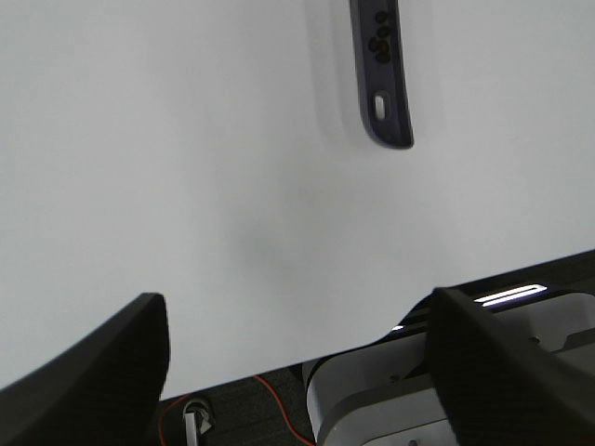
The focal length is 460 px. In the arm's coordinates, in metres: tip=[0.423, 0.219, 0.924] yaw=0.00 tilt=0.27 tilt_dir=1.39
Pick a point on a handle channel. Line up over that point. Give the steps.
Handle channel: at (380, 38)
Where the gripper would land: (275, 222)
Error right in the image ~ 0.069 m
Error up in the image ~ 0.125 m
Image right, in the arm's axes = (cos(yaw), sin(yaw)) = (cos(0.00), sin(0.00)) = (1.000, 0.000)
Image up, in the arm's axes = (-sin(yaw), cos(yaw)) = (0.000, 1.000)
Move = error right * image right + error up * image up = 0.069 * (1.000, 0.000) + 0.125 * (0.000, 1.000) = (0.069, 0.125) m
Target = tip + move = (0.423, 0.219) + (0.069, 0.125) = (0.492, 0.344) m
Distance to move = sqrt(0.069**2 + 0.125**2) = 0.143 m
Lined up before moving (within 0.02 m)? 0.143 >= 0.02, so no
